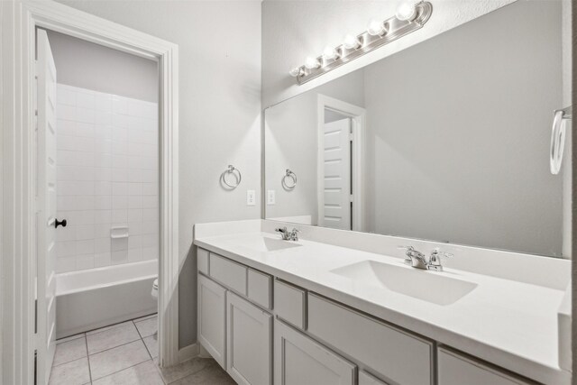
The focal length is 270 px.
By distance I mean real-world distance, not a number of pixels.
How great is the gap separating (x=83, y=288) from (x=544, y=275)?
304 cm

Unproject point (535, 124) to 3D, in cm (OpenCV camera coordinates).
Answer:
(82, -23, 91)

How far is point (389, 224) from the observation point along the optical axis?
1.32 metres

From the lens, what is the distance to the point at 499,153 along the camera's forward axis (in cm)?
98

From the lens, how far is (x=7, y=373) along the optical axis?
50.1 inches

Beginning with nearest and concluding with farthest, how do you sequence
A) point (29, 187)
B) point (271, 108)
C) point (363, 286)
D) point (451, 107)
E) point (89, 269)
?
1. point (363, 286)
2. point (451, 107)
3. point (29, 187)
4. point (271, 108)
5. point (89, 269)

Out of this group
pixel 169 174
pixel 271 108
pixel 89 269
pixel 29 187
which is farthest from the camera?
pixel 89 269

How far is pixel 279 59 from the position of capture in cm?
199

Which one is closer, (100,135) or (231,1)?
(231,1)

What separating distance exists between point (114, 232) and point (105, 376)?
4.89 feet

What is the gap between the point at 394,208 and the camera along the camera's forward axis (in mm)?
1312

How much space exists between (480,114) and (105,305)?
2.78 m

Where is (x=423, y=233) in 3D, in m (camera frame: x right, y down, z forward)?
(0.59, 0.18, 1.20)

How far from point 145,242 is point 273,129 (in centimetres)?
195

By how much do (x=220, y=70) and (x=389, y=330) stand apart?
1.88m

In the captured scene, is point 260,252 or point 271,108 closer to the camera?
point 260,252

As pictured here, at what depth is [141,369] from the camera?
5.49 ft

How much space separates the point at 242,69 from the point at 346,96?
0.94 meters

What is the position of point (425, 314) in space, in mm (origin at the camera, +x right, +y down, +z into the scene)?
(333, 297, 665)

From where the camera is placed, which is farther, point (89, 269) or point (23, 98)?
point (89, 269)

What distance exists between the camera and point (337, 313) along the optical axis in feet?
2.80

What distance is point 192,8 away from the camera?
71.5 inches

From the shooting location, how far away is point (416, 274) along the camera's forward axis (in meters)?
1.03
